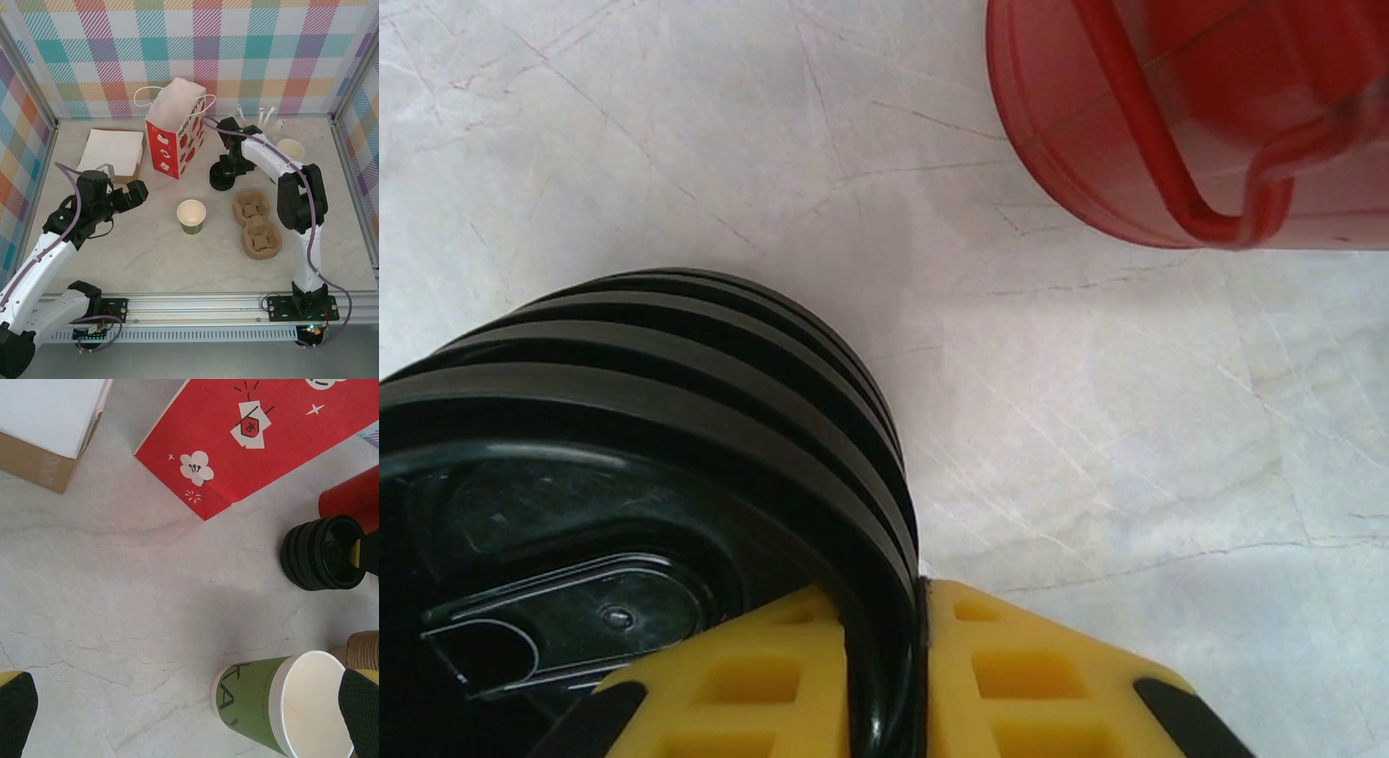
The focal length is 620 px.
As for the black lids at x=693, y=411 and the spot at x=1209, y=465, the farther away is the spot at x=1209, y=465.
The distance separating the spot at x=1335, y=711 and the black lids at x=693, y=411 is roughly 20.0 cm.
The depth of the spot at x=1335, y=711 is 17.1 cm.
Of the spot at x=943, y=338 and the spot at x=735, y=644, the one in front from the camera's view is the spot at x=735, y=644.
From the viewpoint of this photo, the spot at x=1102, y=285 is 14.3 cm away.
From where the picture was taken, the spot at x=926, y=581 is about 8.8 cm away.
